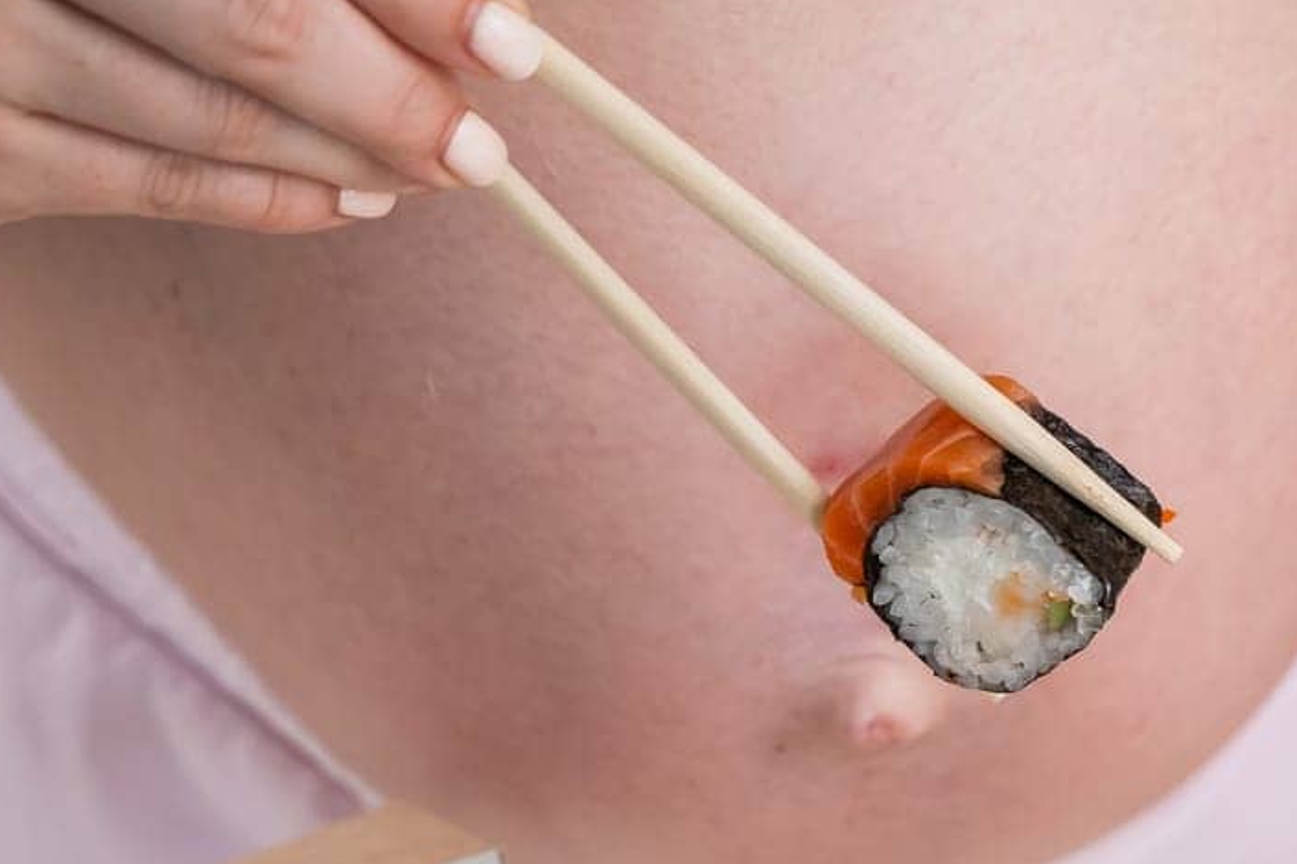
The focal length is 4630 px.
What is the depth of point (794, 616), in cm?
74.3
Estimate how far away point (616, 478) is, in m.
0.730
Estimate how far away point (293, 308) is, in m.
0.725
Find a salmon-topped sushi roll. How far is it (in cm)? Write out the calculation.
Position in the image: (984, 548)
Endpoints: (829, 498), (1119, 592)
Size in pixels = √((1119 - 829)² + (592 - 498)²) = 305 px
True size ≈ 4.2 cm
Depth = focal length · true size / size in pixels = 4630 · 4.2 / 305 = 63.8 cm
